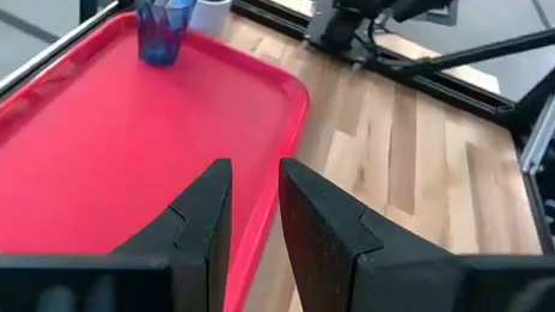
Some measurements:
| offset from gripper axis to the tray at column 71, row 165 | 19.2 cm to the left / 16.3 cm down |
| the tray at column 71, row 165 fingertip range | 40.1 cm |
